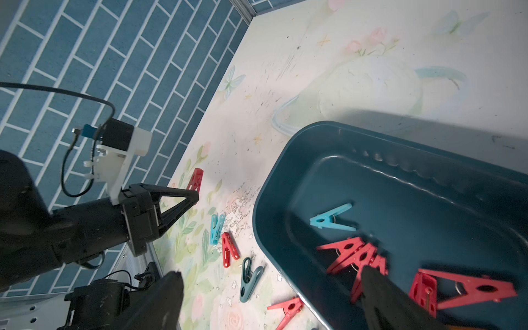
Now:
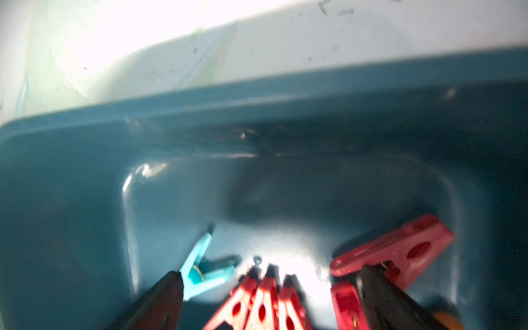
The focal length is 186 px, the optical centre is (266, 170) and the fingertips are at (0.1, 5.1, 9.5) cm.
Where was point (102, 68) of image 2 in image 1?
[341, 108]
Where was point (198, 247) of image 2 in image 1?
[340, 208]
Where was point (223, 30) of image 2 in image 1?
[423, 122]
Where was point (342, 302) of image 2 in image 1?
[424, 280]
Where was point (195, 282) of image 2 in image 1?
[331, 221]
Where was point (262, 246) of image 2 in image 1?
[378, 228]
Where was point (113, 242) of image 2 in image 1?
[299, 181]
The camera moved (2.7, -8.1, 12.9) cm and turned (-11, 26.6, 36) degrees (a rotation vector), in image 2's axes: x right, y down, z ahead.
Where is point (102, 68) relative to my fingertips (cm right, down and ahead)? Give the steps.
Match in image 1: (341, 108)
Lens distortion: small
Corrected for the turn = (341, 108) rotated by (11, -26.6, -36) degrees = (193, 60)
Parallax in x = 193 - 102 = 91 px
Pixels from centre = 193 - 266 = -73 px
Depth = (focal length * move right - pixels from centre * move ahead) / parallax = (186 * 2.7 - (-73) * 12.9) / 91 = (502.2 - (-941.7)) / 91 = 1443.9 / 91 = 15.9 cm
Right of the camera ~ -14.1 cm
Down from the camera ~ -8.2 cm
Offset = (right, down, depth) - fingertips = (-14.1, -8.2, 15.9) - (0.1, 5.1, 9.5) = (-14.2, -13.3, 6.4) cm
Is that point where the fingertips would close? no
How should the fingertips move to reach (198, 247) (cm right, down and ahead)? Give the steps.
Match in image 1: (340, 208)
Lens distortion: small
Corrected for the turn = (340, 208) rotated by (11, -26.6, -36) degrees = (252, 151)
Parallax in y = 151 - 247 = -96 px
Pixels from centre = 151 - 170 = -19 px
Depth = (focal length * move down - pixels from centre * move ahead) / parallax = (186 * (-8.1) - (-19) * 12.9) / (-96) = (-1506.6 - (-245.1)) / (-96) = -1261.5 / (-96) = 13.1 cm
Right of the camera ~ -4.8 cm
Down from the camera ~ 5.0 cm
Offset = (right, down, depth) - fingertips = (-4.8, 5.0, 13.1) - (0.1, 5.1, 9.5) = (-4.9, -0.1, 3.6) cm
Is that point where the fingertips would close? no
